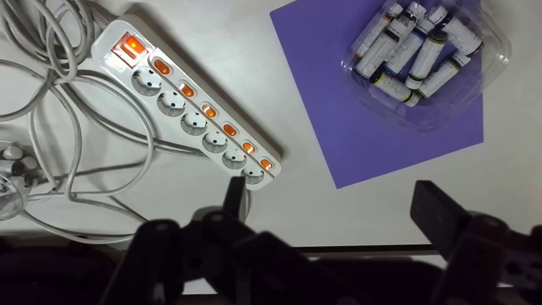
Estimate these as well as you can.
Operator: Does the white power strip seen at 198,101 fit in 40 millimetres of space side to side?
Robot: no
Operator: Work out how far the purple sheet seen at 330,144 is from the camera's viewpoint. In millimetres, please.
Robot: 528 millimetres
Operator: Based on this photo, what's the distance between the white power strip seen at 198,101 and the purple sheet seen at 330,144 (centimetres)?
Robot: 23.0 centimetres
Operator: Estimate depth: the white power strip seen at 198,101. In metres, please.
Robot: 0.439 metres
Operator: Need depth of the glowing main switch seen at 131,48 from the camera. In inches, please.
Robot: 15.6 inches
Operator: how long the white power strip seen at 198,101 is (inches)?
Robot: 12.5 inches
